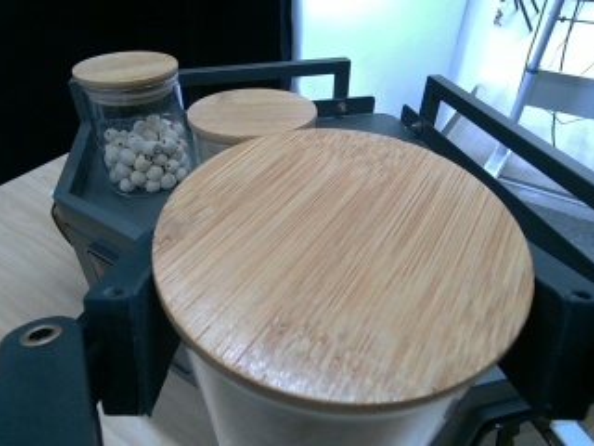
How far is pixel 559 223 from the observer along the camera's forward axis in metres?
1.500

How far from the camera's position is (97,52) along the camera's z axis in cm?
128.4

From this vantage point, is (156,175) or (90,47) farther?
(90,47)

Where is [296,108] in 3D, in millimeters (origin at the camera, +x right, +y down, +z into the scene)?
(0, -59, 210)

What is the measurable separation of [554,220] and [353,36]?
1072 mm

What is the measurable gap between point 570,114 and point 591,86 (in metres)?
0.117

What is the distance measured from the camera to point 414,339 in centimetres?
5.4

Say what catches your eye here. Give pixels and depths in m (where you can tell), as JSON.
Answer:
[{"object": "round bamboo lid", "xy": [342, 270]}, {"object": "rack", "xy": [541, 155], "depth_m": 0.245}]

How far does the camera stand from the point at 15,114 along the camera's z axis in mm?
1146

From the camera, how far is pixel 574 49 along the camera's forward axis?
1737 mm

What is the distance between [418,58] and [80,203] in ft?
5.337

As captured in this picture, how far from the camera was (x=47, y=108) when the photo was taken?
3.987ft

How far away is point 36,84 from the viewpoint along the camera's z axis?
45.74 inches

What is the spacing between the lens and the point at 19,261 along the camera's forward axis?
1.371 feet

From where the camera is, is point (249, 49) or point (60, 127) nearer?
point (60, 127)

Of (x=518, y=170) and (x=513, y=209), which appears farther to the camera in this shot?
(x=518, y=170)

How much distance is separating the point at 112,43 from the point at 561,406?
5.053 feet

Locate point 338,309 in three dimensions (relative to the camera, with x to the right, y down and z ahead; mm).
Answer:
(6, 12, 56)
